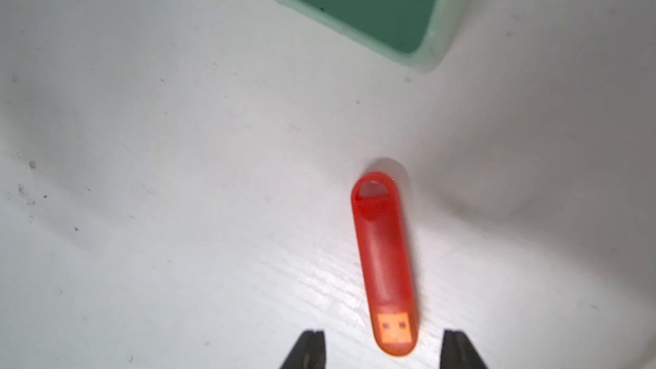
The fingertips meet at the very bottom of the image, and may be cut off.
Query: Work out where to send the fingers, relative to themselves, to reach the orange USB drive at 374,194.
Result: It's 0.1 centimeters left, 1.7 centimeters up and 4.5 centimeters forward.
